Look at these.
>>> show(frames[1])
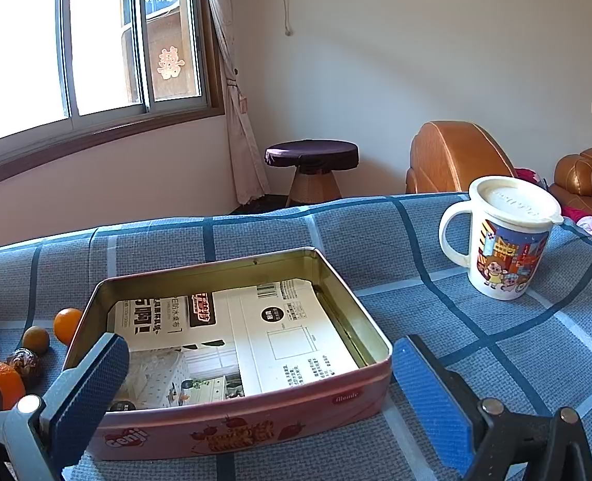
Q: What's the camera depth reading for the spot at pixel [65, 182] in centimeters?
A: 105.0
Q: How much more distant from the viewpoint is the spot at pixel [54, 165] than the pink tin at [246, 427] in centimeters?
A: 83.9
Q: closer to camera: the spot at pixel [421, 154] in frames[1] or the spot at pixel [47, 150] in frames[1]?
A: spot at pixel [47, 150] in frames[1]
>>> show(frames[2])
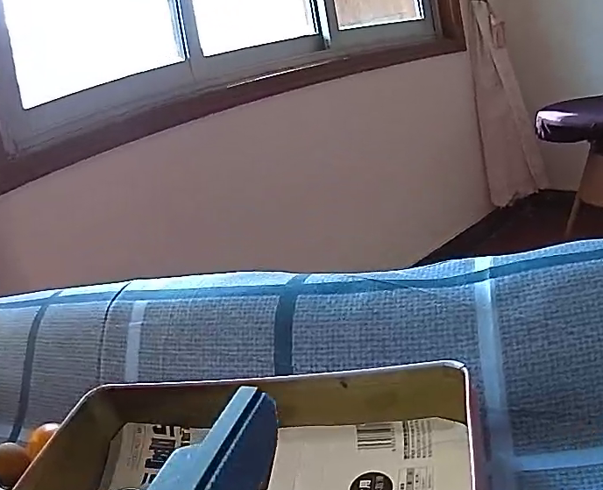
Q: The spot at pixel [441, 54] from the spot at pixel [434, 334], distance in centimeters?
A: 200.0
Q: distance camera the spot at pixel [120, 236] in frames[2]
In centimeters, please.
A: 129.2
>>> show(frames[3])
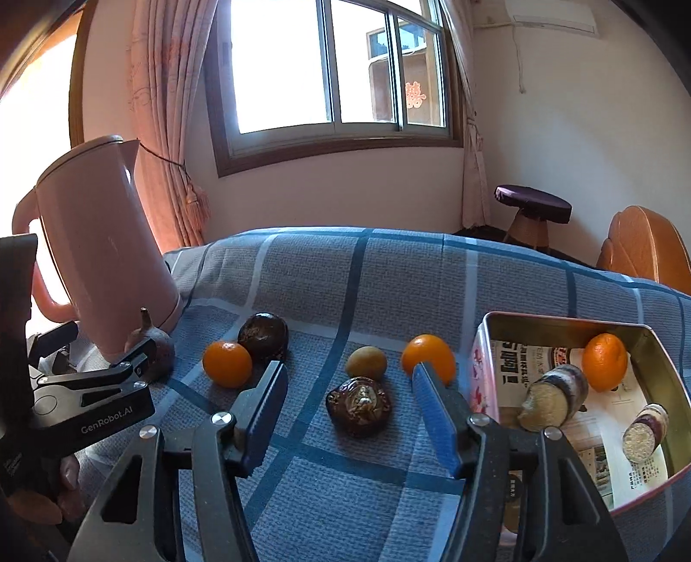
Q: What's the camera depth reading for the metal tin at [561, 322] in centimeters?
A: 15.8
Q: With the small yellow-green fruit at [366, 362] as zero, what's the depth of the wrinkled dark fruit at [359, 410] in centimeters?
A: -3.3
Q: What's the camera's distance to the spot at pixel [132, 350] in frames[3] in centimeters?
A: 13.1
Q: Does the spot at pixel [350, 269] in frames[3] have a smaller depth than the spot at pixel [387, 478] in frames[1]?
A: no
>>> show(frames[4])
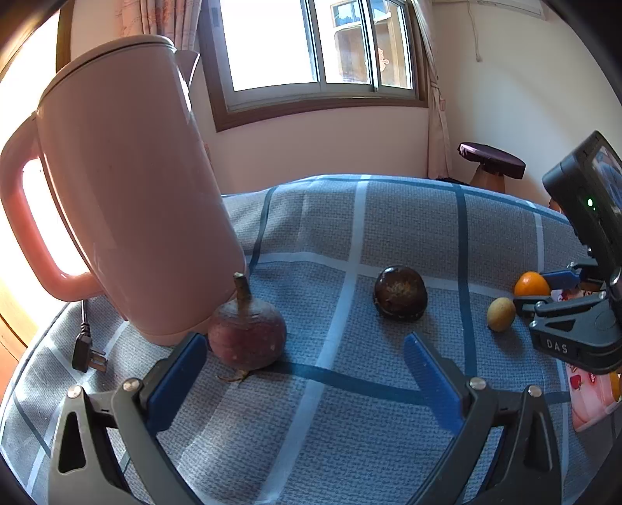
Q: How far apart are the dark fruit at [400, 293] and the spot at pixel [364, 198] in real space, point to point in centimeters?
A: 10.5
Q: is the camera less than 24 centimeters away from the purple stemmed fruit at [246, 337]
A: yes
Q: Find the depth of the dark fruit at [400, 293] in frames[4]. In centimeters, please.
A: 15.9
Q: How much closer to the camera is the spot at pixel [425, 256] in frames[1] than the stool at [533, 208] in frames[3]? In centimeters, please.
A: 103.8
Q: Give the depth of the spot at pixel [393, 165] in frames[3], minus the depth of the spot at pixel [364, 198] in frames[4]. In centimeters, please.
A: 118.3
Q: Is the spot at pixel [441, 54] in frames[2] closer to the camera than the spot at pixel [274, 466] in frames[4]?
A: no
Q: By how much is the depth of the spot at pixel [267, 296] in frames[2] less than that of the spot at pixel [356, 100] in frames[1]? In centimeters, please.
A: 191.0
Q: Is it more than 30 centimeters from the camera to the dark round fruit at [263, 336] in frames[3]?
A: no
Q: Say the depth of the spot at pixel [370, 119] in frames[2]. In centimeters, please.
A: 180.7
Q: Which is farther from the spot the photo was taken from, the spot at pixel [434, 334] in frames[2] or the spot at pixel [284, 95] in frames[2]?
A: spot at pixel [284, 95] in frames[2]
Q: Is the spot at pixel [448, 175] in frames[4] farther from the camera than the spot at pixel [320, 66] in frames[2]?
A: yes
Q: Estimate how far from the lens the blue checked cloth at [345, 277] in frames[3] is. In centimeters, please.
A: 24.4
